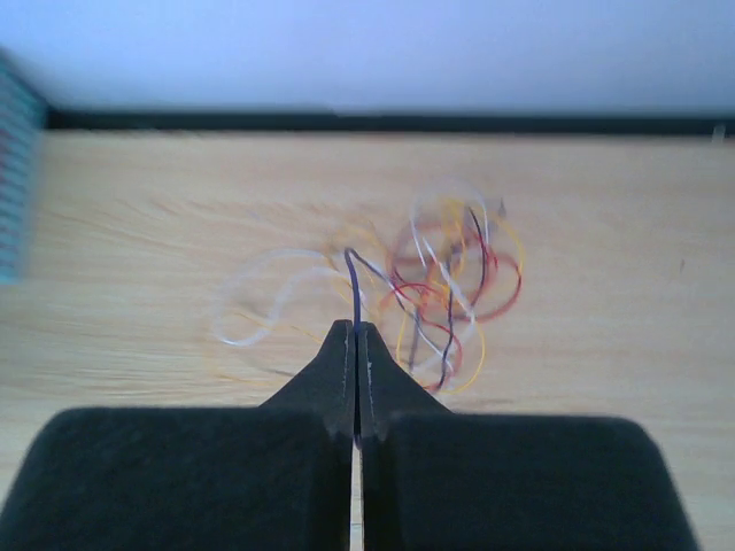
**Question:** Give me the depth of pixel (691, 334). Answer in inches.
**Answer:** 14.6 inches.

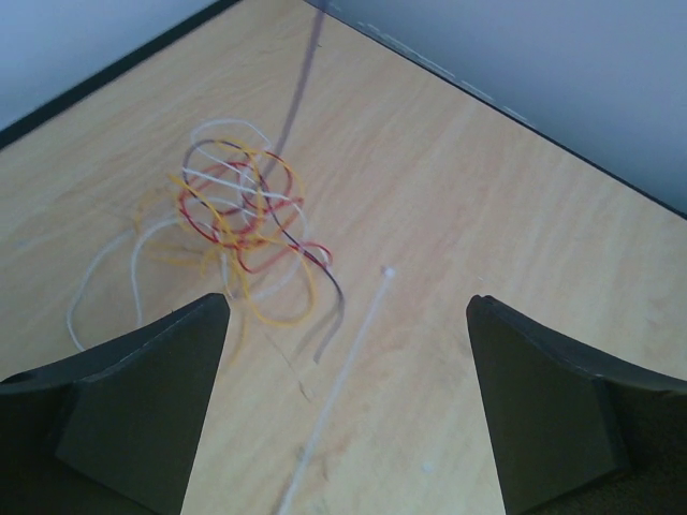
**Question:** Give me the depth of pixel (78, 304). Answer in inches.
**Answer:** 12.3 inches.

